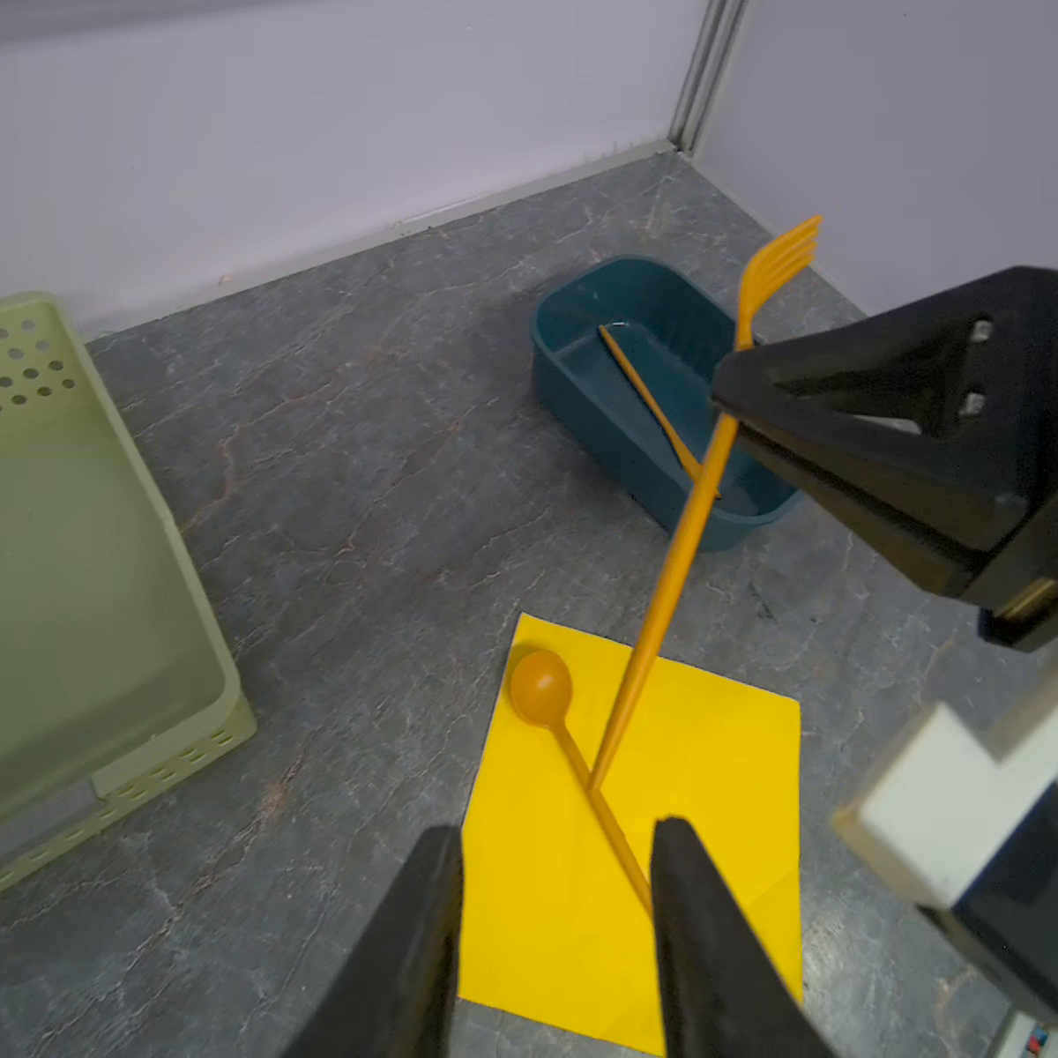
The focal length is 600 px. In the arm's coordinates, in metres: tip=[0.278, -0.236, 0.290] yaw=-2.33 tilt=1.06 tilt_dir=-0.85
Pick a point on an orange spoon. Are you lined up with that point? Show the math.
Orange spoon: pixel (542, 686)
Going straight down, the gripper lands at: (460, 924)
Offset right in the image ~ 0.041 m
Offset up in the image ~ 0.116 m
Image right, in the arm's axes = (cos(yaw), sin(yaw)) = (cos(-2.33), sin(-2.33)) = (-0.688, -0.725)
Image up, in the arm's axes = (-sin(yaw), cos(yaw)) = (0.725, -0.688)
Move = offset right * image right + offset up * image up = 0.041 * (-0.688, -0.725) + 0.116 * (0.725, -0.688) = (0.056, -0.110) m
New position = tip + move = (0.278, -0.236) + (0.056, -0.110) = (0.334, -0.346) m
Length of the move = sqrt(0.056**2 + (-0.110)**2) = 0.123 m
Lined up (within 0.02 m)? 0.123 >= 0.02, so no
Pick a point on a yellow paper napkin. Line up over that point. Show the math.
Yellow paper napkin: pixel (696, 780)
Going straight down, the gripper lands at: (460, 924)
Offset right in the image ~ 0.143 m
Offset up in the image ~ 0.072 m
Image right, in the arm's axes = (cos(yaw), sin(yaw)) = (cos(-2.33), sin(-2.33)) = (-0.688, -0.725)
Image up, in the arm's axes = (-sin(yaw), cos(yaw)) = (0.725, -0.688)
Move = offset right * image right + offset up * image up = 0.143 * (-0.688, -0.725) + 0.072 * (0.725, -0.688) = (-0.046, -0.153) m
New position = tip + move = (0.278, -0.236) + (-0.046, -0.153) = (0.232, -0.389) m
Length of the move = sqrt((-0.046)**2 + (-0.153)**2) = 0.160 m
Lined up to begin with (within 0.02 m)? 0.160 >= 0.02, so no
